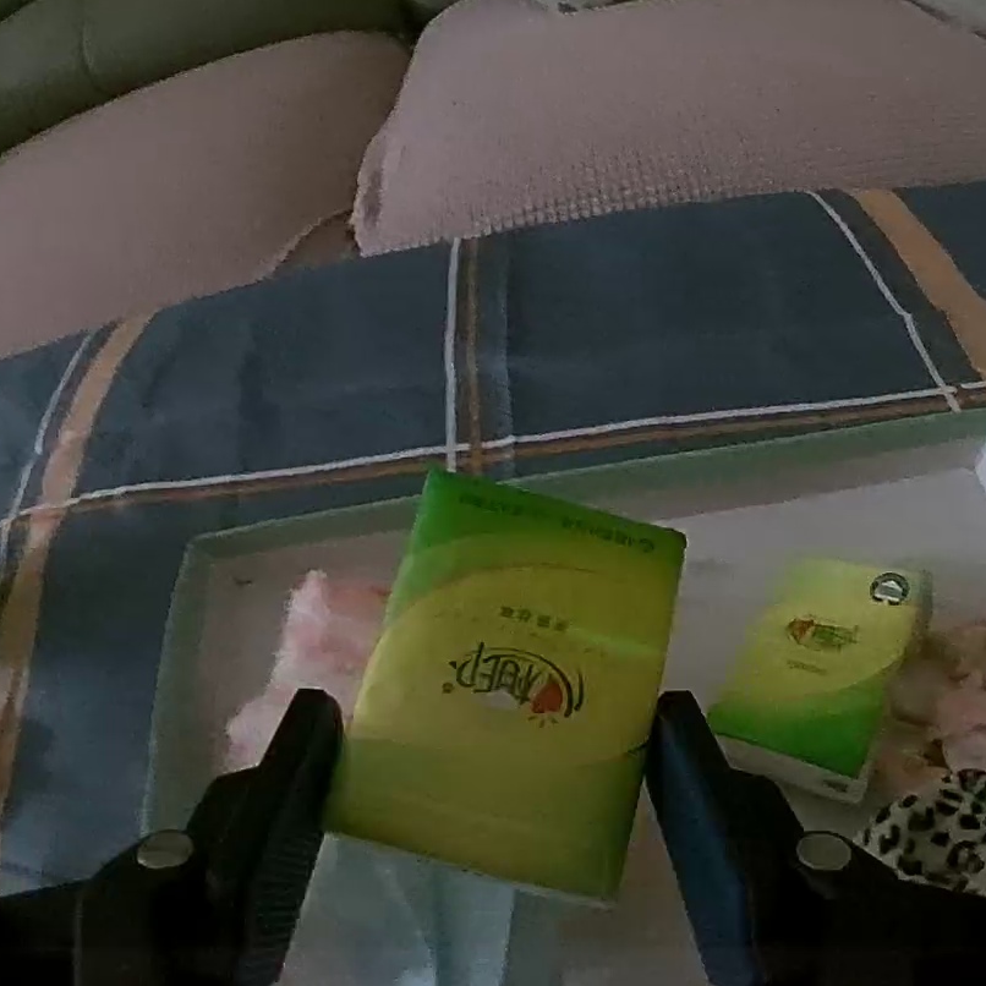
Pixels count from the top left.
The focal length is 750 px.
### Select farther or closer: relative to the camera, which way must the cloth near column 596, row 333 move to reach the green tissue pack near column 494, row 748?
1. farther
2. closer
2

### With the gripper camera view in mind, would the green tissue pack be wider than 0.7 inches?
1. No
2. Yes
2

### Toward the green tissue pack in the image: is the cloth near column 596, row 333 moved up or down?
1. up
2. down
2

